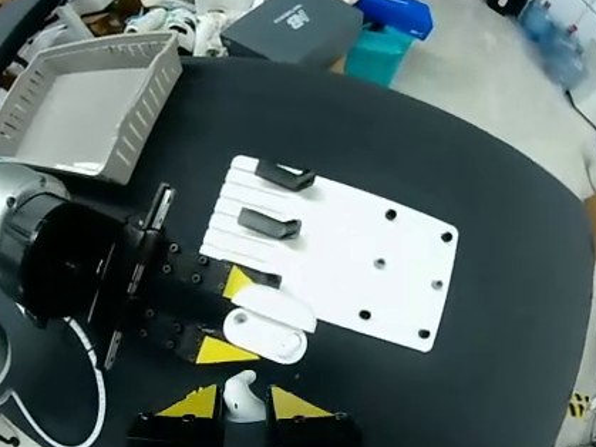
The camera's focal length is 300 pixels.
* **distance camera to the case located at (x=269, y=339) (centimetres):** 15.9
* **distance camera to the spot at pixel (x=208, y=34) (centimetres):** 68.3
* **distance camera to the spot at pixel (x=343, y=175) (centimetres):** 37.1
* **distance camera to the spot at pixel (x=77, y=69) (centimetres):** 41.2
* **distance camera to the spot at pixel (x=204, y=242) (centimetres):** 33.5
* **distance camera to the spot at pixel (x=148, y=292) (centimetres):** 18.3
